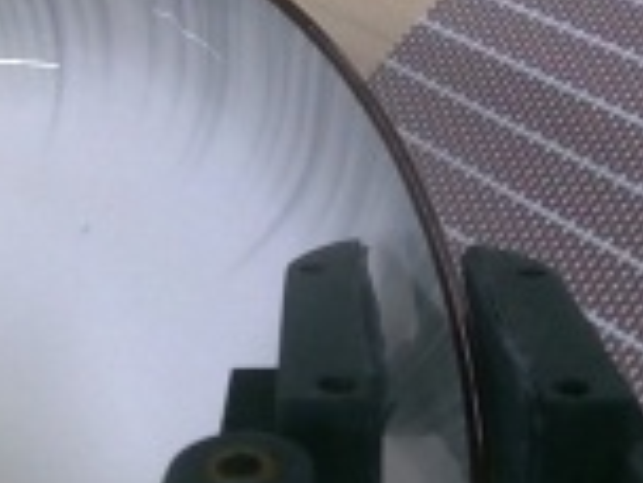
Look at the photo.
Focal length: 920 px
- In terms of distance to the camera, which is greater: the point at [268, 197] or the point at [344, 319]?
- The point at [268, 197].
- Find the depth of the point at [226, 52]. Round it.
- 13 cm.
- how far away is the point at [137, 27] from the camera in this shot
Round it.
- 15 cm.
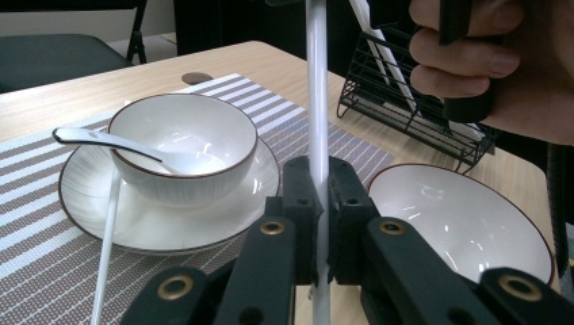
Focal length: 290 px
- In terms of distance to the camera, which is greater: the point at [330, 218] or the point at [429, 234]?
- The point at [429, 234].
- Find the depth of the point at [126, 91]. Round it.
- 40 cm.
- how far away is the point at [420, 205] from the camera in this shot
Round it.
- 24 cm.
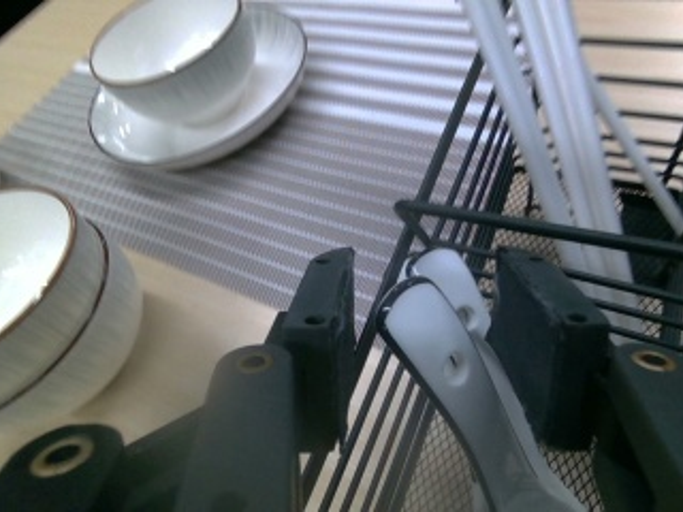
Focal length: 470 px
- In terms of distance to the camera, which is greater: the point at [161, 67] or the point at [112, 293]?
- The point at [161, 67].
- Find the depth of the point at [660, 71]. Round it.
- 29 cm.
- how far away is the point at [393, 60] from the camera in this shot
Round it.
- 37 cm.
